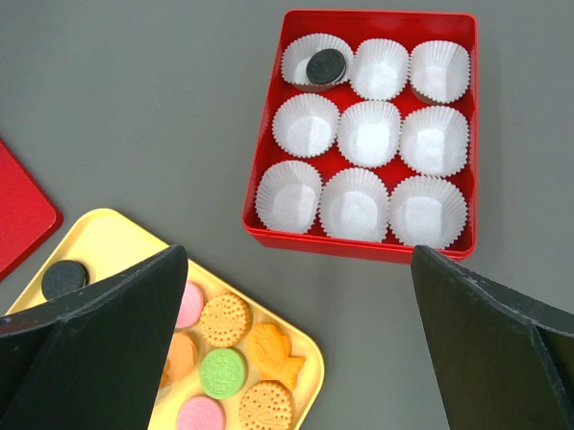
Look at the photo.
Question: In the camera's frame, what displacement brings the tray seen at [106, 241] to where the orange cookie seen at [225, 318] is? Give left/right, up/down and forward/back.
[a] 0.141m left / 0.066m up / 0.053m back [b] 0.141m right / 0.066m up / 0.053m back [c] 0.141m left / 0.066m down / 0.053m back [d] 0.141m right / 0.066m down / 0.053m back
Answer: [d]

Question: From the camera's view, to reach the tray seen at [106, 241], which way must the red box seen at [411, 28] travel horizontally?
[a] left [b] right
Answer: [a]

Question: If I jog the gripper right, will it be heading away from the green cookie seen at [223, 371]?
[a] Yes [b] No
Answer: [a]

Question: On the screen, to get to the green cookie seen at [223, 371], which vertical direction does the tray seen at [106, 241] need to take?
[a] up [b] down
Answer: [b]

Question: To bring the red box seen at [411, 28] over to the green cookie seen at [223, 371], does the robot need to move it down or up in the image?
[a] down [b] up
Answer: [a]

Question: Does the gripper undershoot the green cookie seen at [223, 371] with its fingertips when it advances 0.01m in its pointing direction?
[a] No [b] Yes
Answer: [b]

